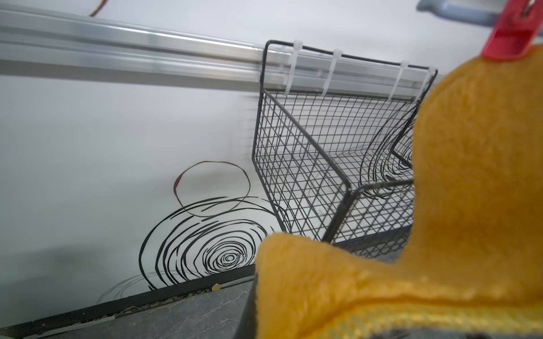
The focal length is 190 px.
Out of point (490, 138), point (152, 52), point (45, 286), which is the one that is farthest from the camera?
point (45, 286)

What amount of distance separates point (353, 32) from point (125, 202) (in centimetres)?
36.8

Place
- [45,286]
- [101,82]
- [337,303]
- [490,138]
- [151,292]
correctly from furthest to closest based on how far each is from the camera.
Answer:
[151,292] → [45,286] → [101,82] → [490,138] → [337,303]

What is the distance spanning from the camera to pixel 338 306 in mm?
60

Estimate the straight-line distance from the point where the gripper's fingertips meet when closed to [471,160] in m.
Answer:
0.11

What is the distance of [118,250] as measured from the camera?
12.41 inches

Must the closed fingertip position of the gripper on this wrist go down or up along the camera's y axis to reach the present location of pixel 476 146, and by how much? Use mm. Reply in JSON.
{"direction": "up", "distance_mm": 62}

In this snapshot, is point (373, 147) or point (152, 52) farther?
point (373, 147)

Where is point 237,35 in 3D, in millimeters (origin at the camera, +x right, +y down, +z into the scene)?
(-32, -130, 193)

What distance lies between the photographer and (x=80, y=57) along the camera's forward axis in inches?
5.61

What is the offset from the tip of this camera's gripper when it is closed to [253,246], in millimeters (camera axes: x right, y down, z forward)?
(-37, 113, 344)

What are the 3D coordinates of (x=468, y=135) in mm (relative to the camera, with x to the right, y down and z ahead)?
(97, -17, 93)

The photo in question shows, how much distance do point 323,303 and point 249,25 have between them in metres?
0.22

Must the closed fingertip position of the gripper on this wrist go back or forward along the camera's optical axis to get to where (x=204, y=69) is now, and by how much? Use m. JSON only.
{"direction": "forward", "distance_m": 0.076}

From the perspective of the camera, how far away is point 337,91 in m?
0.23

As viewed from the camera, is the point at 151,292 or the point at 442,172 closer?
the point at 442,172

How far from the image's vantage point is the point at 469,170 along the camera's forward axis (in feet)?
0.30

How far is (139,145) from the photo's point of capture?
9.19 inches

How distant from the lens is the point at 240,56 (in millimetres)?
174

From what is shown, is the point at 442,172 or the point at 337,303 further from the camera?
the point at 442,172

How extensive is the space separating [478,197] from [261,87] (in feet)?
0.57

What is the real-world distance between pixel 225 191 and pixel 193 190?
0.05 m

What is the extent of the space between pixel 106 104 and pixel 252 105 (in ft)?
0.52

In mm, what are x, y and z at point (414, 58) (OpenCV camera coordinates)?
(211, -155, 276)

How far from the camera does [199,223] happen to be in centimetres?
34.7

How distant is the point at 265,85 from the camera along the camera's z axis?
19.7 centimetres
